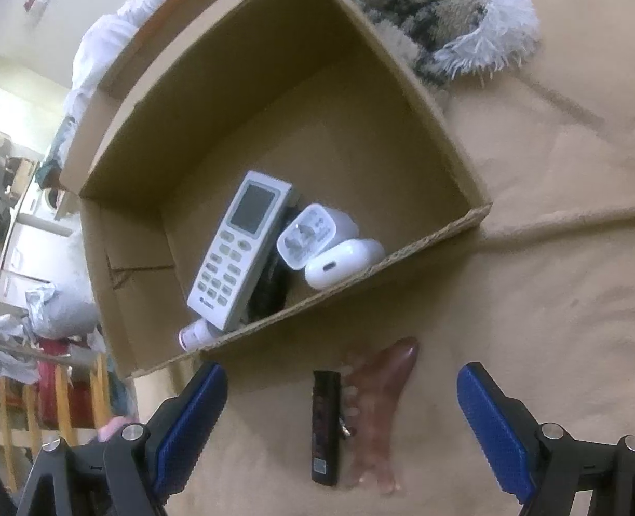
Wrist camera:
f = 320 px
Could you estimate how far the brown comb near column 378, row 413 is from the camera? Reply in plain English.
Relative to the camera, the brown comb near column 378, row 413 sits at a depth of 17.9 centimetres.

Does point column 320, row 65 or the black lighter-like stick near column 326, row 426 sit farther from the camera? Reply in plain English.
Between the black lighter-like stick near column 326, row 426 and point column 320, row 65, the one that lies farther from the camera is point column 320, row 65.

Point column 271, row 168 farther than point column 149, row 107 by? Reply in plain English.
The depth gap between point column 149, row 107 and the farther point column 271, row 168 is 5.9 centimetres.

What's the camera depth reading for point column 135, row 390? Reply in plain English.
The distance from the camera to point column 135, row 390 is 36.0 centimetres.

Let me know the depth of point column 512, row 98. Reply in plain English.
The estimated depth of point column 512, row 98 from the camera is 18.2 centimetres.

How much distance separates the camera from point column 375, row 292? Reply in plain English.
The estimated depth of point column 375, row 292 from the camera is 20.5 centimetres.

